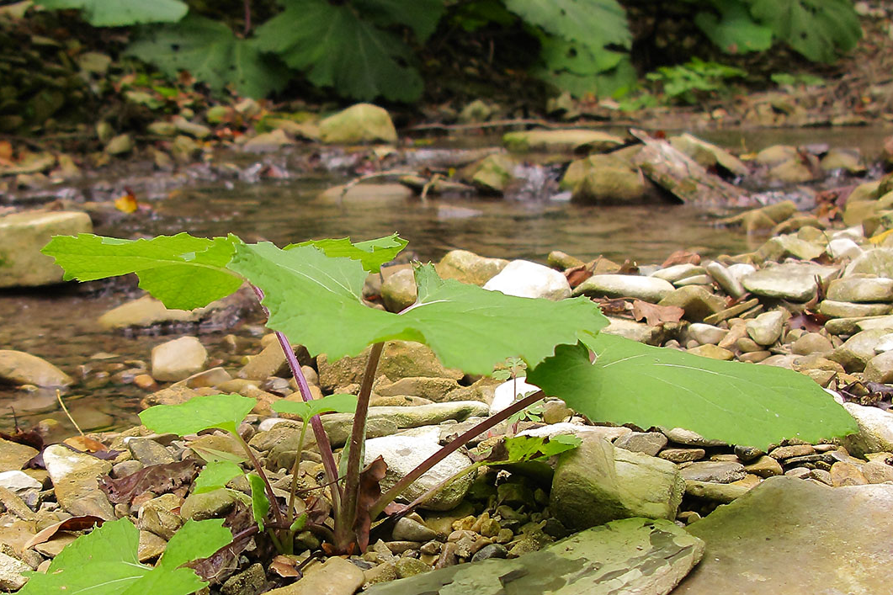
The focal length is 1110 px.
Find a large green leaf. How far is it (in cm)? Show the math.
Pixel: (431, 321)
Edges: (227, 265), (604, 324)
Size in pixels = √((604 - 227)² + (324 - 265)²) = 382 px
True size ≈ 21.1 cm
Distance from the camera = focal length × true size / size in pixels = 1110 × 21.1 / 382 = 61.3 cm
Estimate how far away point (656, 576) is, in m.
0.658
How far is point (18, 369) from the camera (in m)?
1.333
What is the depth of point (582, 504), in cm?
74.3
